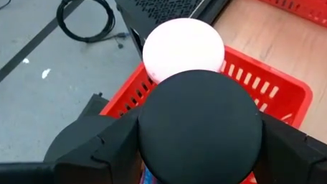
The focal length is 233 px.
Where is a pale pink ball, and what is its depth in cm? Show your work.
Position in the image: (183, 50)
Endpoints: (141, 55), (222, 40)
Apparent span = sqrt((222 - 141)^2 + (55 - 40)^2) = 82 px
Actual span ≈ 4.4 cm
Distance from the camera = focal length * actual span / apparent span = 233 * 4.4 / 82 = 12.5 cm
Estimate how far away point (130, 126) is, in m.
0.083
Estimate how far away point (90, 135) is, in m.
0.107
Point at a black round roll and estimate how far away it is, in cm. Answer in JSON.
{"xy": [200, 132], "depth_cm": 8.2}
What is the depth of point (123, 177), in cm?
7.3
